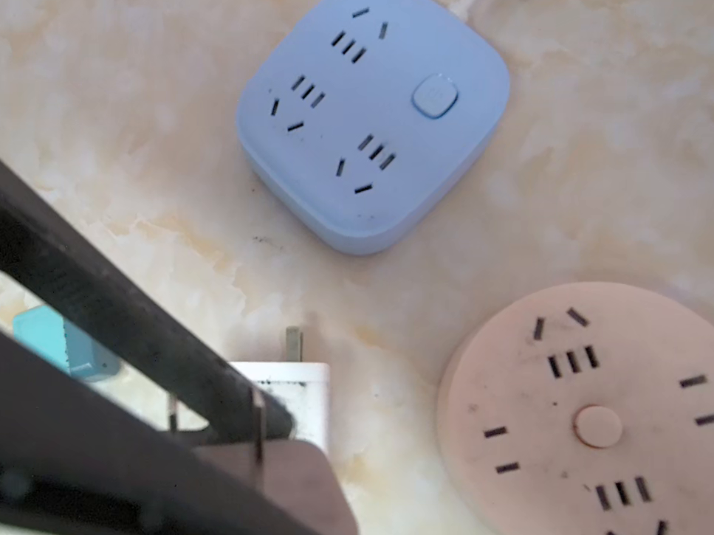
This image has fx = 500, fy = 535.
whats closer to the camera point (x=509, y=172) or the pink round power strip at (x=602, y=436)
The pink round power strip at (x=602, y=436).
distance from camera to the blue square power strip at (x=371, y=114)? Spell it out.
Twenty-three centimetres.
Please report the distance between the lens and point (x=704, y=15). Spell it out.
Twenty-eight centimetres.
